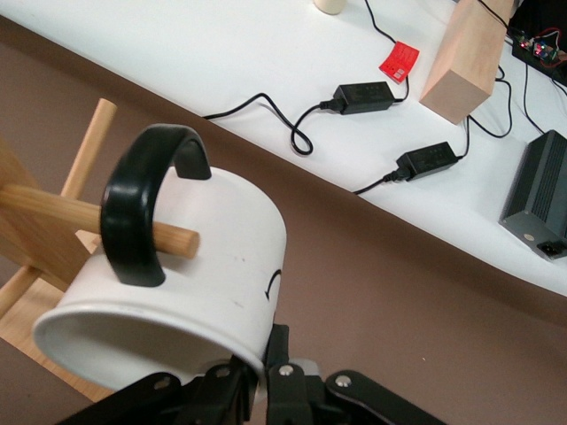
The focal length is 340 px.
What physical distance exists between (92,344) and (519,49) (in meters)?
1.084

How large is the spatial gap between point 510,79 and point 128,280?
98.1 centimetres

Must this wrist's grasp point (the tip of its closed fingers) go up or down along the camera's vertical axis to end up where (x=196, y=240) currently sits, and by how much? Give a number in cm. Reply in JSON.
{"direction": "up", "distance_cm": 5.4}

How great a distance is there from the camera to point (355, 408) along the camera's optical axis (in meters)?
0.098

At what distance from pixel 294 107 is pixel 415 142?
23.9 centimetres

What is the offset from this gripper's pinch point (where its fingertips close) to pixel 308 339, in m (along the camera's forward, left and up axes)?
(0.275, -0.039, -0.096)

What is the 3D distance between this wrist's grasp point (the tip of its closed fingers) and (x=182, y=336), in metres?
0.051

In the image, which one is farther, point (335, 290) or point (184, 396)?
point (335, 290)

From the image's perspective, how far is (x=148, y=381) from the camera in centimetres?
11.1

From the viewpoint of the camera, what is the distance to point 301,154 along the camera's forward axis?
55.5cm

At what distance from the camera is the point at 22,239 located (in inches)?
5.99

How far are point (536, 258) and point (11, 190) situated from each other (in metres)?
0.753

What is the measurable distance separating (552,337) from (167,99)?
0.716 m

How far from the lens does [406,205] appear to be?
582 millimetres

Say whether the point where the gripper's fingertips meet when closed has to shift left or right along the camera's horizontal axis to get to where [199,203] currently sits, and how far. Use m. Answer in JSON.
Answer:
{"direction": "left", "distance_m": 0.027}

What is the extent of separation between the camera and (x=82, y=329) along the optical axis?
0.523ft

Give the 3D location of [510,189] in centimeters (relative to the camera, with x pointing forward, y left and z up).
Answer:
(67.1, -44.2, 5.4)

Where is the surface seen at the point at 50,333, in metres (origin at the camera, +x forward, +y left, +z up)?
(0.139, 0.096, -0.048)

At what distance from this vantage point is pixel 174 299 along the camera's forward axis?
0.392 ft

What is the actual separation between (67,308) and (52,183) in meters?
0.378

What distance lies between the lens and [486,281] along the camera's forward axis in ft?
1.831

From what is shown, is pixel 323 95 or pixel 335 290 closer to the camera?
pixel 335 290

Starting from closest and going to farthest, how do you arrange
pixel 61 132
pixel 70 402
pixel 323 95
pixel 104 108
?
pixel 104 108 < pixel 70 402 < pixel 61 132 < pixel 323 95

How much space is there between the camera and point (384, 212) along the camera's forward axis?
54.8 centimetres

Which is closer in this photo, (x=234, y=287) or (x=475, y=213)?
(x=234, y=287)

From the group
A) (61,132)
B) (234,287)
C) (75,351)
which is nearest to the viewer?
(234,287)

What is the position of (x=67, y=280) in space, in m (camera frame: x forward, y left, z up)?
(0.219, 0.141, -0.041)
